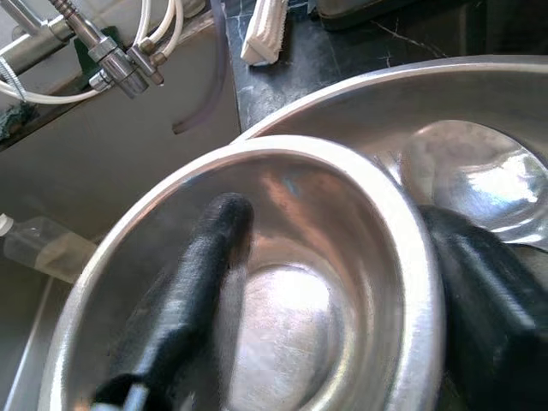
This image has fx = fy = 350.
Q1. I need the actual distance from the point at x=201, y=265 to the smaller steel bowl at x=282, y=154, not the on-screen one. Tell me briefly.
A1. About 2.1 inches, straight-line.

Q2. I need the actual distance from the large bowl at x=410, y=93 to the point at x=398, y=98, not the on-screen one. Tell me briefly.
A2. About 0.2 inches, straight-line.

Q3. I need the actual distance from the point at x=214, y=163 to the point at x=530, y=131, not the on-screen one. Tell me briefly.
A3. About 4.5 inches, straight-line.

